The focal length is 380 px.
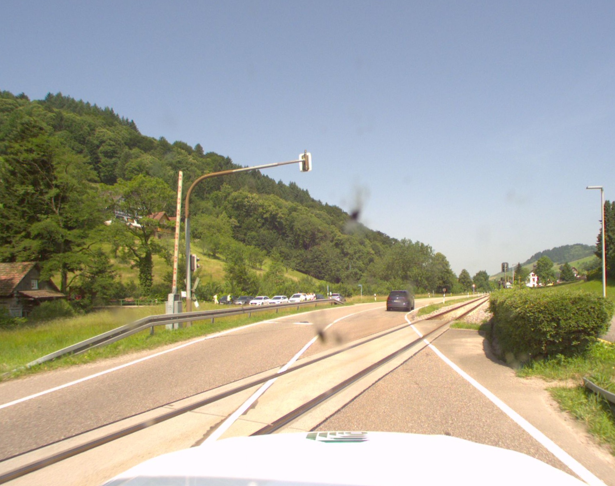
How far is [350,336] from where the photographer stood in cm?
1167

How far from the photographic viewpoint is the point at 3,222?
47442 millimetres

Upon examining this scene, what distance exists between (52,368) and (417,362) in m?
7.11

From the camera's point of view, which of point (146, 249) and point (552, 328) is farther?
point (146, 249)

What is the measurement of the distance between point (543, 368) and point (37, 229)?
52212 mm

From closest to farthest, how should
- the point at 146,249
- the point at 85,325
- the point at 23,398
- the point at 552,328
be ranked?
1. the point at 23,398
2. the point at 552,328
3. the point at 85,325
4. the point at 146,249

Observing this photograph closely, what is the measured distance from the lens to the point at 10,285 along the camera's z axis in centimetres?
4310

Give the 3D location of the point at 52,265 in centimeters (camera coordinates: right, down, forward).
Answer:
(-2926, 291, 4566)

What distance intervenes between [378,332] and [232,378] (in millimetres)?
7562

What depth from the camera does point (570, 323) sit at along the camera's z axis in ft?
19.4

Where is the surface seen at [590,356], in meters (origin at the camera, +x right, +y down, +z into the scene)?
(4.87, 1.92, 5.99)

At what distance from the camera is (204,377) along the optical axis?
634 cm

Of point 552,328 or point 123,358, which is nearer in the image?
point 552,328

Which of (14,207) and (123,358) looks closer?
(123,358)

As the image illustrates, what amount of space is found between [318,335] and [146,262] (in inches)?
2280

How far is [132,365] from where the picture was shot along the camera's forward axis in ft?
25.1

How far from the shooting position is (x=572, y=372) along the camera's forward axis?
217 inches

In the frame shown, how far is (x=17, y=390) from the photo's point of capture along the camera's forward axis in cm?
579

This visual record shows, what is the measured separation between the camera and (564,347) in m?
6.19

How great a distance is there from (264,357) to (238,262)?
71.0 metres

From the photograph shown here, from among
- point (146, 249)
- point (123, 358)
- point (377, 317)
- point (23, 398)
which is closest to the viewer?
point (23, 398)

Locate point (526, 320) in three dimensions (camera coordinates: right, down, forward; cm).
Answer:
(394, 137, 641)

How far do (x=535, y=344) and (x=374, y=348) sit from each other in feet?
12.2
